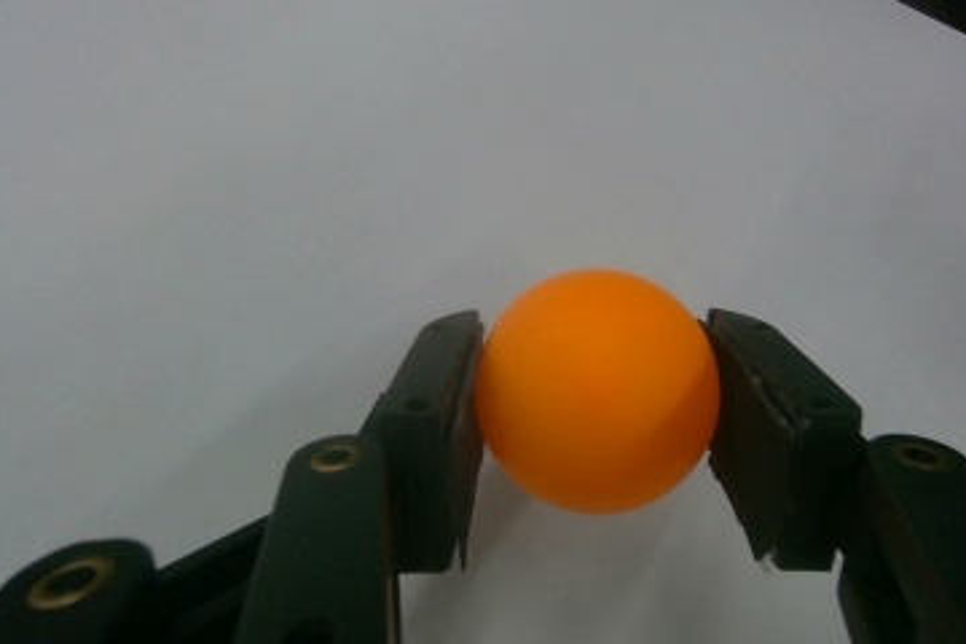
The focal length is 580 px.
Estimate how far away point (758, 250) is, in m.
0.184
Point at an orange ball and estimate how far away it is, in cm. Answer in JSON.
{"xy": [597, 371], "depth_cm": 7.0}
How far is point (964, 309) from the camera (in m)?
0.188
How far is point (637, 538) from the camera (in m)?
0.129
